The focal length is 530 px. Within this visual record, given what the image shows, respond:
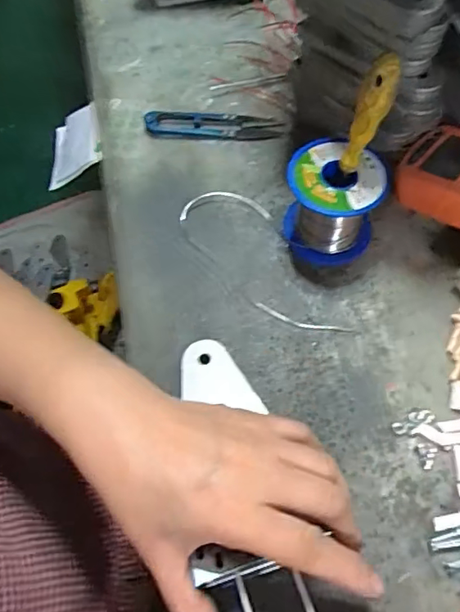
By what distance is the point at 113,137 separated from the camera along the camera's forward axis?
44.7 cm

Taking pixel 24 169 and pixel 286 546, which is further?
pixel 24 169

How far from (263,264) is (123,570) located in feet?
0.905

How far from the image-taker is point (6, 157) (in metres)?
1.507

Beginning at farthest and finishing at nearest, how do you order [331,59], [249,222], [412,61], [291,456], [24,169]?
[24,169] → [249,222] → [331,59] → [412,61] → [291,456]

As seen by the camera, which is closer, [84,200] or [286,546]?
[286,546]

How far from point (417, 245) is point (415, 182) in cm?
5.0

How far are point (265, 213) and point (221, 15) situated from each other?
9.57 inches

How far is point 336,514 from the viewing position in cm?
26.6

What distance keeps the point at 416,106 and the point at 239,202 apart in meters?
0.145

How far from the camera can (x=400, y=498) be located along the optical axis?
0.313m

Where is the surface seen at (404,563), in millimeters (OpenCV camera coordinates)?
(95, 139, 299)

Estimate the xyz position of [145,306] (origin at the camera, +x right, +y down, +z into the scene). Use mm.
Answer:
(-59, 0, 376)

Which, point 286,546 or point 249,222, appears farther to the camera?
point 249,222

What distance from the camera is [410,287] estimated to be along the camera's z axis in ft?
1.228

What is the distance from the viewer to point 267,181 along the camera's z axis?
41.8 centimetres

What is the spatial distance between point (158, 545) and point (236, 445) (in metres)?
0.060

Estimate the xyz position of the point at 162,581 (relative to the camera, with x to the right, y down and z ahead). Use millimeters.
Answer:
(-33, 133, 271)

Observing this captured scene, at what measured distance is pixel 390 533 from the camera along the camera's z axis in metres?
0.305

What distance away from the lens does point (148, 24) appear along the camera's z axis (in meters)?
0.504

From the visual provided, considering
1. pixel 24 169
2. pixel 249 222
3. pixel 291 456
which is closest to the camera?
pixel 291 456

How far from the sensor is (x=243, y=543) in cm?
25.4

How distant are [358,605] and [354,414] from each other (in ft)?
0.330
